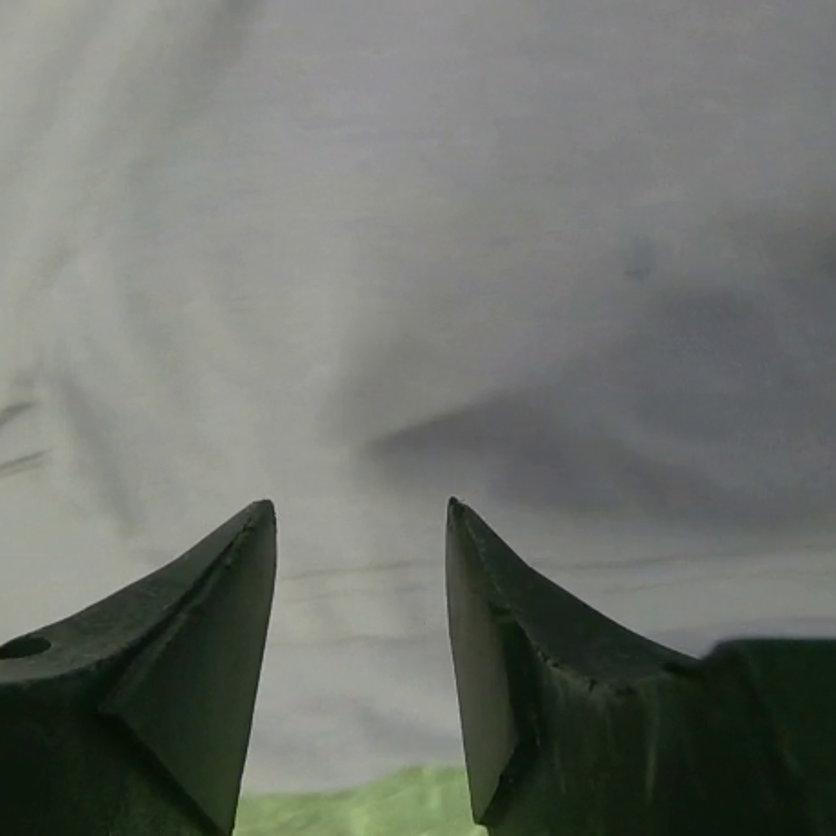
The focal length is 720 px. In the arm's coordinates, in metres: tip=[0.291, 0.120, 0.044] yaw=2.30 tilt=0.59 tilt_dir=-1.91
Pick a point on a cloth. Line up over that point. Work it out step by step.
Cloth: pixel (426, 237)
Where the gripper would land: (405, 460)
Offset right in the picture ~ 0.004 m
Offset up in the picture ~ 0.054 m
Picture right, in the arm's axes = (cos(yaw), sin(yaw)) = (cos(2.30), sin(2.30)) = (-0.666, 0.746)
Picture up, in the arm's axes = (-sin(yaw), cos(yaw)) = (-0.746, -0.666)
Move = offset right * picture right + offset up * picture up = 0.004 * (-0.666, 0.746) + 0.054 * (-0.746, -0.666) = (-0.043, -0.033) m
New position = tip + move = (0.291, 0.120) + (-0.043, -0.033) = (0.248, 0.087) m
Length of the move = sqrt((-0.043)**2 + (-0.033)**2) = 0.054 m
Lined up already (within 0.02 m)? 0.054 >= 0.02, so no
